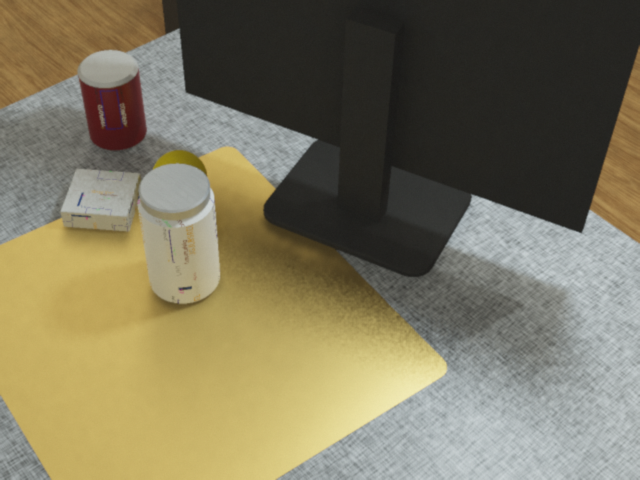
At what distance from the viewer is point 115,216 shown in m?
1.174

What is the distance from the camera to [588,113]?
3.232ft

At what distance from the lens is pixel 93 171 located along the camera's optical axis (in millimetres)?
1223

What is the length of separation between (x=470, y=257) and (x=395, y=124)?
18.6cm

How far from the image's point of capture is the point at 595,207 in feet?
7.539

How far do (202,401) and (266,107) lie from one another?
36.8 cm

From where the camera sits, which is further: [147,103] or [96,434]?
[147,103]

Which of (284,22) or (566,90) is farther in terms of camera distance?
(284,22)

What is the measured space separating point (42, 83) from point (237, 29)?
5.153 ft

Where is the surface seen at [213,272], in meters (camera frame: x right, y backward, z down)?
(-0.117, -1.105, 0.036)

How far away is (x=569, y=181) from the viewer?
1052 millimetres

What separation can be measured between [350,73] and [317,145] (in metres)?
0.238

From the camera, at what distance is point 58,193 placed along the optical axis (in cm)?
123.4

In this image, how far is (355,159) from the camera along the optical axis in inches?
44.96

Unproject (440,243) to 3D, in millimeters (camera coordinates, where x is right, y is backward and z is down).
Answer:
(141, -1175, 4)

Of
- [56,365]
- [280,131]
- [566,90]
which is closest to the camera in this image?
[566,90]

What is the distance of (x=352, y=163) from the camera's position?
1.149 metres
